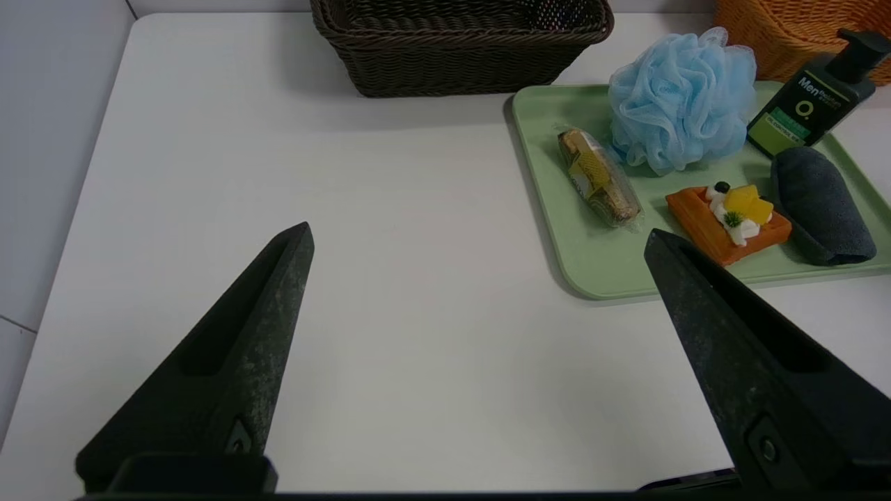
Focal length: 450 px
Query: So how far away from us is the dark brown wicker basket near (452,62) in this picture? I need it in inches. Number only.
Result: 17.9
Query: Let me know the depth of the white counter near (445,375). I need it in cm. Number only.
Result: 35.4
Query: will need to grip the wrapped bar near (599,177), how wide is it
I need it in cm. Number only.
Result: 4.3
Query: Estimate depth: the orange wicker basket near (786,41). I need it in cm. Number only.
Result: 48.8
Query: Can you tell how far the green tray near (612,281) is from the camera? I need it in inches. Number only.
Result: 16.1
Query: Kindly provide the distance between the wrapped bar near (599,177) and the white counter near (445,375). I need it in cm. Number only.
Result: 23.6
